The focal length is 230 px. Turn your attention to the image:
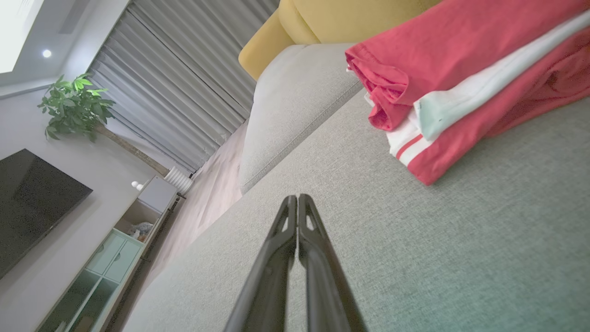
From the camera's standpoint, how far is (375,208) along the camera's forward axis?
0.598 ft

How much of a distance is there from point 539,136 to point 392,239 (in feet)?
0.355

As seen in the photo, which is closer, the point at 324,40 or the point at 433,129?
the point at 433,129

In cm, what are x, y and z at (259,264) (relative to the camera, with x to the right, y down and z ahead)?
(-1.1, 2.4, 6.9)

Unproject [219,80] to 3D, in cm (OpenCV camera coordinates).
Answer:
(-109.7, -151.6, 327.8)

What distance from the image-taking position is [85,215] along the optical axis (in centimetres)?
224.1

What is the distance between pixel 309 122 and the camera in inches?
21.81

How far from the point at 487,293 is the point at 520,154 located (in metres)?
0.087

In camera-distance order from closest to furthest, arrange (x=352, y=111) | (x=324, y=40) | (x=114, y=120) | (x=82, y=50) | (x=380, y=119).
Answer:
(x=380, y=119) < (x=352, y=111) < (x=324, y=40) < (x=82, y=50) < (x=114, y=120)

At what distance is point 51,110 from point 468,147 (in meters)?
3.801

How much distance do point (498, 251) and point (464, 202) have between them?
0.034 metres

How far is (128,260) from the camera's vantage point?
197.5 cm

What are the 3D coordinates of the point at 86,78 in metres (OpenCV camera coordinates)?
(-2.677, -1.369, 2.807)

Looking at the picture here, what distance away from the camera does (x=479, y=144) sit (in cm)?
15.5

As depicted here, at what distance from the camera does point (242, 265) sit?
0.872ft

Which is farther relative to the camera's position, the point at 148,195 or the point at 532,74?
the point at 148,195

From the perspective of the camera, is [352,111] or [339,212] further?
[352,111]

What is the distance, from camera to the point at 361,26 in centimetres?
64.6

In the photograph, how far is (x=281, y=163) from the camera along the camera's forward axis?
1.323ft

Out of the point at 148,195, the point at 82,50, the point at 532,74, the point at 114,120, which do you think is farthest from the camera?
the point at 114,120

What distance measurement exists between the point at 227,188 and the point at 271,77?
0.957 m

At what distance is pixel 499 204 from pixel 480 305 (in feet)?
0.188

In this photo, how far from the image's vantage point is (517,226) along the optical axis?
11.6 cm
